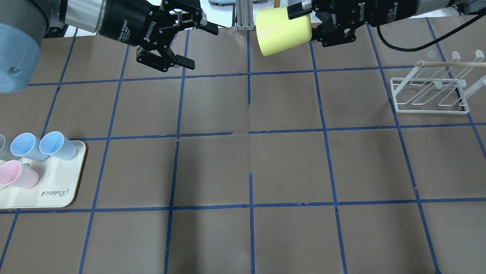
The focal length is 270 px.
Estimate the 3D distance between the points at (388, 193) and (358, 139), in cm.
18.6
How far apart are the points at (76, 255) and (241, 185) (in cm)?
50.8
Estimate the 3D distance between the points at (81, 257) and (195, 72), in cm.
69.1
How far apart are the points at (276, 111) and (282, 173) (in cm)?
21.9
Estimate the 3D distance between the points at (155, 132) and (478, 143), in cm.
103.8
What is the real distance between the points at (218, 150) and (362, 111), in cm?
50.1
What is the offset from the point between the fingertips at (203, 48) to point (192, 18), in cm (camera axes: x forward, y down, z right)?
-6.7, -2.6, -0.8
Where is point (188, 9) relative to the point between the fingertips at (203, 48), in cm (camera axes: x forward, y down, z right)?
-8.8, -3.1, -1.0
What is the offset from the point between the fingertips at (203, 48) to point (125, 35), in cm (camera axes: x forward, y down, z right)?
-9.5, 1.1, -10.3
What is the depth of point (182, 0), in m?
0.402
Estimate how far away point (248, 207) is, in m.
0.781
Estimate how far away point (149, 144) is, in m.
0.888
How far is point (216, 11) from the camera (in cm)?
123.3
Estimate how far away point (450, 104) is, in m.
0.881
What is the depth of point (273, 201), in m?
0.787
